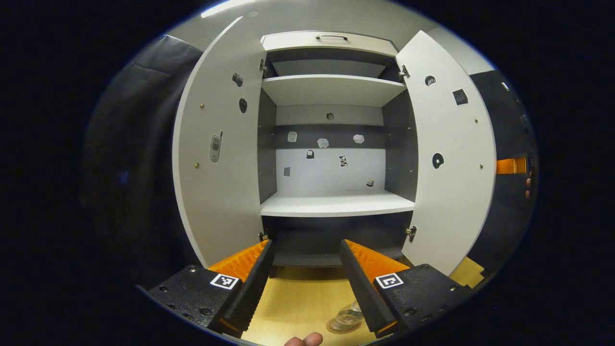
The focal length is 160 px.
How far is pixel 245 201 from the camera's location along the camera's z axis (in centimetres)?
31.2

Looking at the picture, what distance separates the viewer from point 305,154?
0.65m

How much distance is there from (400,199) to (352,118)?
0.43 meters

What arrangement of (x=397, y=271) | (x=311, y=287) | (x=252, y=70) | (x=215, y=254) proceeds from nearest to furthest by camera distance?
(x=397, y=271) → (x=215, y=254) → (x=252, y=70) → (x=311, y=287)

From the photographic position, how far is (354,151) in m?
0.64

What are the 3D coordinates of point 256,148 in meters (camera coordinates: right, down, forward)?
(-0.132, -0.082, 0.389)

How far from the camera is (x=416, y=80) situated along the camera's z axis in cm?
27.9

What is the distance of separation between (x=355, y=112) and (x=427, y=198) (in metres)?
0.51

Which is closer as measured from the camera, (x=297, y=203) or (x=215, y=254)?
(x=215, y=254)

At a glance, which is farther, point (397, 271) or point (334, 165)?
point (334, 165)

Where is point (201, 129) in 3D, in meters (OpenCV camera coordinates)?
(-0.146, -0.072, 0.169)

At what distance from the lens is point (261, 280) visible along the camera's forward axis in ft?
0.29

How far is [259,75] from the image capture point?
34.0 cm

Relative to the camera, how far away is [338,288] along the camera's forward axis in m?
0.39

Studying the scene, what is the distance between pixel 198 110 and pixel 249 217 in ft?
0.89

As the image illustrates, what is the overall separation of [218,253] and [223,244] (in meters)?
0.02

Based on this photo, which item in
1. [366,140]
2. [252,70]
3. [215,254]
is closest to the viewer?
[215,254]

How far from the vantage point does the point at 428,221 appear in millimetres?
295

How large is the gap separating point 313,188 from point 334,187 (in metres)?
0.09

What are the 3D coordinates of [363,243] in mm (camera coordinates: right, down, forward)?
(211, 285, 484)

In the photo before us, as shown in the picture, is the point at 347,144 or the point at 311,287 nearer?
the point at 311,287

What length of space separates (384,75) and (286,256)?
2.970 ft

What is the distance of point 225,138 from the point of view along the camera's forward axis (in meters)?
0.23
